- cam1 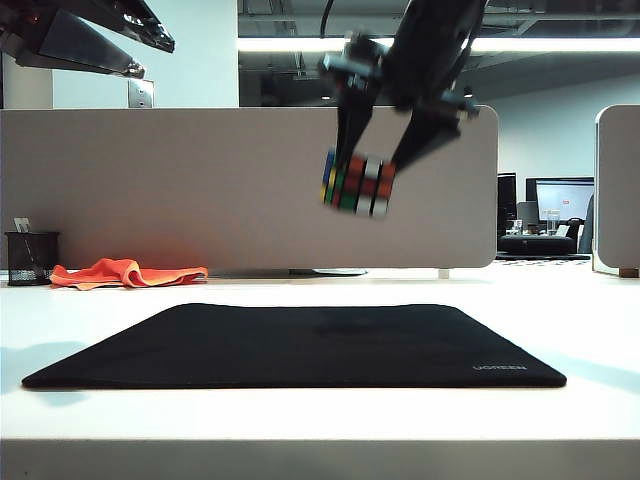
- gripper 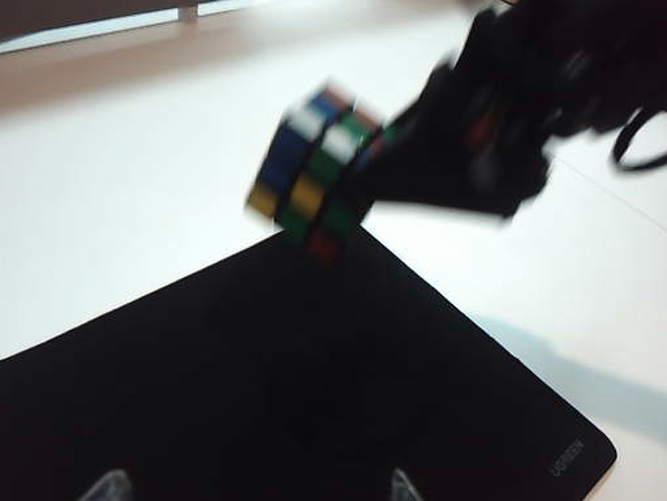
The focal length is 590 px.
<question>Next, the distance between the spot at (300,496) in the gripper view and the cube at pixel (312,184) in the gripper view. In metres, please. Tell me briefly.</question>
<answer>0.181 meters or so.</answer>
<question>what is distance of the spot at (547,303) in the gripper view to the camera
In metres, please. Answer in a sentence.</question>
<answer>It's 0.495 meters away.</answer>
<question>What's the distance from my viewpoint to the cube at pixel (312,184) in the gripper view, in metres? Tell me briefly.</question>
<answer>0.284 meters.</answer>
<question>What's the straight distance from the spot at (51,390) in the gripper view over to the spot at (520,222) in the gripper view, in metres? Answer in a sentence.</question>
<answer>That's roughly 0.422 meters.</answer>
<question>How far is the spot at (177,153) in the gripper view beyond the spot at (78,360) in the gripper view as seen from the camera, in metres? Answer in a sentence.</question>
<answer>The spot at (177,153) in the gripper view sits 0.168 meters further back.</answer>
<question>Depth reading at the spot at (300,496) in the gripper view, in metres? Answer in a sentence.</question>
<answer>It's about 0.337 meters away.</answer>
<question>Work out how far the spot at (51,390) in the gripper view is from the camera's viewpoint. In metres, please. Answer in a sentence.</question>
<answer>It's about 0.352 meters away.</answer>
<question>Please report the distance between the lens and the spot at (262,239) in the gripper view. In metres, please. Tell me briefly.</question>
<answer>Somewhere near 0.482 meters.</answer>
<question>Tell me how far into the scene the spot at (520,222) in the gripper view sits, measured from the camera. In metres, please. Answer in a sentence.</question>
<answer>The spot at (520,222) in the gripper view sits about 0.566 meters away.</answer>
